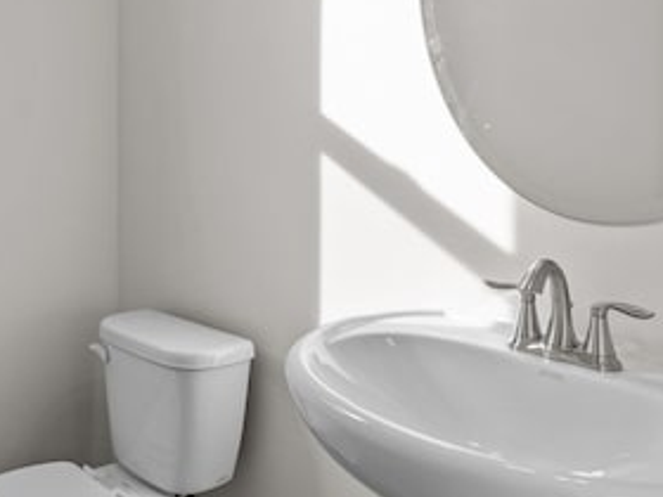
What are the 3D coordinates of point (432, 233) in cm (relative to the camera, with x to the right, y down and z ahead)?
(17, -3, 143)

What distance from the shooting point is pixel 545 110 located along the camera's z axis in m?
1.29

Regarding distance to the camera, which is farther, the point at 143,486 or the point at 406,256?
the point at 143,486

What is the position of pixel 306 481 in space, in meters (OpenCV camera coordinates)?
(-0.07, 0.51, 1.70)

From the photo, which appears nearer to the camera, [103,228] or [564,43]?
[564,43]

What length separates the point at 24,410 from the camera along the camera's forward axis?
1948mm

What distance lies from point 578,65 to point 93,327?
146 centimetres

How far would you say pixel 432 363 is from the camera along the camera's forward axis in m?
1.27

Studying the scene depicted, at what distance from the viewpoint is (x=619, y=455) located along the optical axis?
1114 millimetres

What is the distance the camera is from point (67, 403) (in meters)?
2.05

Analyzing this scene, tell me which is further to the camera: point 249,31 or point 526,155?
point 249,31

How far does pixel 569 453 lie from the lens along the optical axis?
1154 millimetres

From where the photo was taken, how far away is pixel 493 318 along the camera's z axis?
135cm

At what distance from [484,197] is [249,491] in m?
0.94

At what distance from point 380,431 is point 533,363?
37 centimetres

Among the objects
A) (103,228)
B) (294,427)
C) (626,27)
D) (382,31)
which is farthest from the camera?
(103,228)

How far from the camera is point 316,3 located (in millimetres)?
1553

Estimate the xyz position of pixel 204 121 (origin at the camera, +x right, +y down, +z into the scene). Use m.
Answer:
(-0.32, -0.32, 1.80)

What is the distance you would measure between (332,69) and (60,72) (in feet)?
2.74

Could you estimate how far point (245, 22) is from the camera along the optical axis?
1.69 m

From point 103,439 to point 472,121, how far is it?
55.5 inches

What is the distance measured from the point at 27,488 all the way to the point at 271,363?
1.98ft

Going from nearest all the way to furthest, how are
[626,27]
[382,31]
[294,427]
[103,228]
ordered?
1. [626,27]
2. [382,31]
3. [294,427]
4. [103,228]
